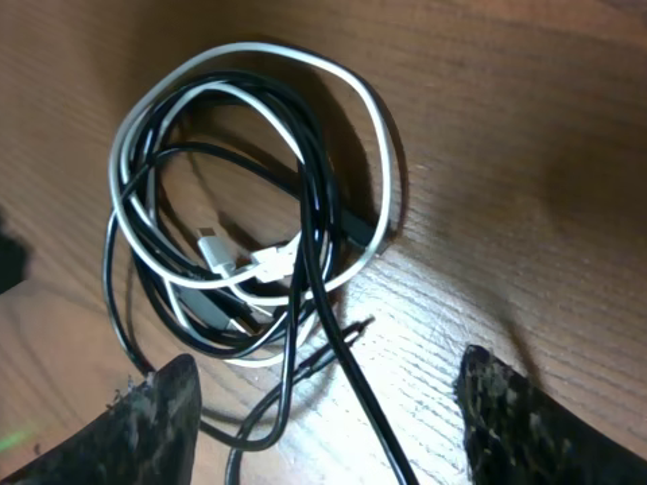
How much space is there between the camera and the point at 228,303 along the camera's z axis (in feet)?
0.63

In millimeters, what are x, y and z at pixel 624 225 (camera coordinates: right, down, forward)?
(89, -5, 130)

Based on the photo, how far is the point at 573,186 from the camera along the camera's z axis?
135 mm

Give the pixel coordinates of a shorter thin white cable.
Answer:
(387, 170)

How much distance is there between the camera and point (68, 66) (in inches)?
9.11

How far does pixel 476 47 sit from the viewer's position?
14.3cm

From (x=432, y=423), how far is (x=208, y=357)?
104 millimetres

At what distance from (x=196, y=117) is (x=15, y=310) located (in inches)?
7.35

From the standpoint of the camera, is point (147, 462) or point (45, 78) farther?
point (45, 78)

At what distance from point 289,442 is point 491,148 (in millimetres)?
144

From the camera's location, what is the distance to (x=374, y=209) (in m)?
0.16

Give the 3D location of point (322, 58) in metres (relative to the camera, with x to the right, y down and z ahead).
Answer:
(0.000, -0.070, 0.166)

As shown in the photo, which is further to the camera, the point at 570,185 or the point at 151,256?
the point at 151,256

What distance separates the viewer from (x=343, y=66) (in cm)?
16.4

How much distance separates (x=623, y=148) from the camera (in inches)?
5.05

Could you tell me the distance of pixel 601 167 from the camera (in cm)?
13.1

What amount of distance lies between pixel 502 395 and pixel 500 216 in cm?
8.3

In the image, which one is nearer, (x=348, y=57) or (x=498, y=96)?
(x=498, y=96)
